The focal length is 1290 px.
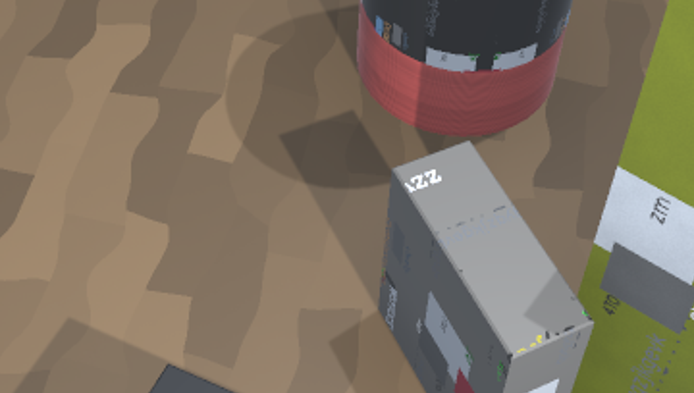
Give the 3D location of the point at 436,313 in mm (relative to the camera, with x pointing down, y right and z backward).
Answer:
(38, 30, -426)

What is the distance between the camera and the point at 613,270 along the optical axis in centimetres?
39.9

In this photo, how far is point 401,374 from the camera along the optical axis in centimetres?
47.1

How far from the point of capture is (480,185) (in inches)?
16.30

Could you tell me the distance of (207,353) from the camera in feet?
1.556

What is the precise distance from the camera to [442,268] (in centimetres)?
40.6

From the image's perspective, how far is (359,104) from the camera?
0.547 m

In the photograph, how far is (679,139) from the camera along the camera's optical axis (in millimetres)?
342

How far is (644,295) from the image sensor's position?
39.8 centimetres

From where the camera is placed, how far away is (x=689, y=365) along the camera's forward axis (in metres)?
0.408
